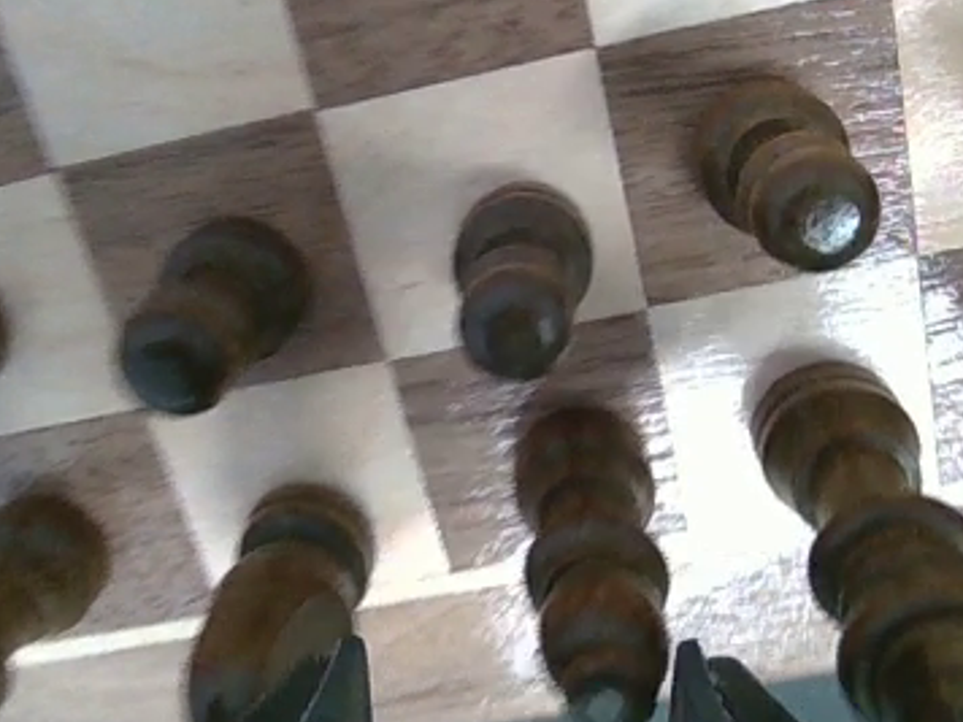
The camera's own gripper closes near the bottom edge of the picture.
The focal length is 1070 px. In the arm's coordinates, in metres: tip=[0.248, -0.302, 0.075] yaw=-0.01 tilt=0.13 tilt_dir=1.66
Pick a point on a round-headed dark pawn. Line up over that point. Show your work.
Round-headed dark pawn: at (228, 301)
Spot straight below the gripper: (527, 692)
Gap right in the picture ≈ -0.029 m
Gap up in the picture ≈ 0.034 m
Picture right, in the arm's axes = (cos(yaw), sin(yaw)) = (cos(-0.01), sin(-0.01)) = (1.000, -0.010)
Picture up, in the arm's axes = (-sin(yaw), cos(yaw)) = (0.010, 1.000)
Move = gap right · picture right + gap up · picture up = -0.029 · (1.000, -0.010) + 0.034 · (0.010, 1.000) = (-0.029, 0.034) m
New position = tip + move = (0.248, -0.302) + (-0.029, 0.034) = (0.219, -0.268) m
Length of the move = √((-0.029)² + 0.034²) = 0.045 m
Lined up before the move (within 0.02 m)? 0.045 ≥ 0.02, so no
